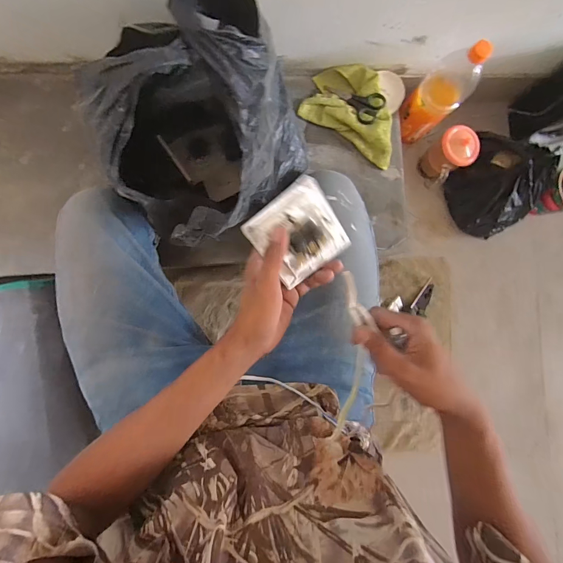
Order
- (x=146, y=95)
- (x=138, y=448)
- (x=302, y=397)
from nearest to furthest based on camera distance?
(x=138, y=448) → (x=302, y=397) → (x=146, y=95)

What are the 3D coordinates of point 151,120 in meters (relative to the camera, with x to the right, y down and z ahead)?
(-0.216, -0.266, 0.558)

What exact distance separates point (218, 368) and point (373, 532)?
0.200 metres

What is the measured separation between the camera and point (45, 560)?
24.6cm

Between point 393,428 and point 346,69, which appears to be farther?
point 393,428

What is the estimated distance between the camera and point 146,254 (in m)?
0.504

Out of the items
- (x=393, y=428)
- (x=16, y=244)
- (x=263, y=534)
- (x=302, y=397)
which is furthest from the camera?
(x=393, y=428)

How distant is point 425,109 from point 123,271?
0.638 metres

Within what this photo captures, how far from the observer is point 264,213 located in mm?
334

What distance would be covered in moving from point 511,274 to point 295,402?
2.287 ft

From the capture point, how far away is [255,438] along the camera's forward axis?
1.256 feet

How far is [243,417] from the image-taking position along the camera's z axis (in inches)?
16.06

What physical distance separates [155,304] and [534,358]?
34.38 inches

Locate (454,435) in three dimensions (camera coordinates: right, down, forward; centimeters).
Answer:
(17.9, 16.0, 35.0)

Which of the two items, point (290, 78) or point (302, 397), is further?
point (290, 78)

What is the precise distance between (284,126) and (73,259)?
379 millimetres

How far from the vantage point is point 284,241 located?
320mm

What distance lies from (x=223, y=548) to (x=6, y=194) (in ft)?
2.234

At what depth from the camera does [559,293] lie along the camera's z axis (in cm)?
84.6

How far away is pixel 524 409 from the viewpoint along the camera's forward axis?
80.8cm

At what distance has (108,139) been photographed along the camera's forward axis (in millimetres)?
311

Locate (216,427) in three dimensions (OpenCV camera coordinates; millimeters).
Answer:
(-78, 175, 406)

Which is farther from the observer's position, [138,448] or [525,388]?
[525,388]
